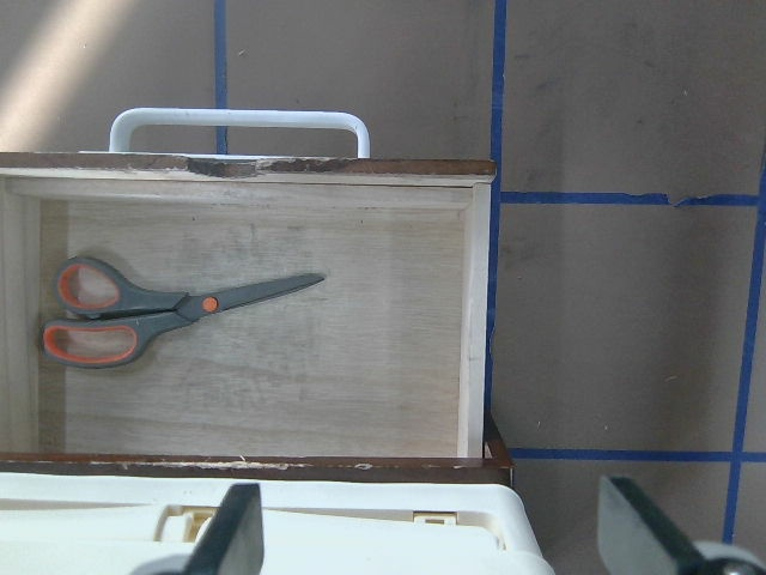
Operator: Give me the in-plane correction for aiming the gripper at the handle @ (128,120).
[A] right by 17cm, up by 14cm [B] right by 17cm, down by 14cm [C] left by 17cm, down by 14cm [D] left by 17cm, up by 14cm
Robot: [D]
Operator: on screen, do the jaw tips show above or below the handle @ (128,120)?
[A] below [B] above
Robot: [A]
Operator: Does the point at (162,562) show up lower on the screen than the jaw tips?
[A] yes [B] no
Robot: [A]
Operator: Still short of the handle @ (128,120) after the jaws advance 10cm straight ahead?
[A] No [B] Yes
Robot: [B]
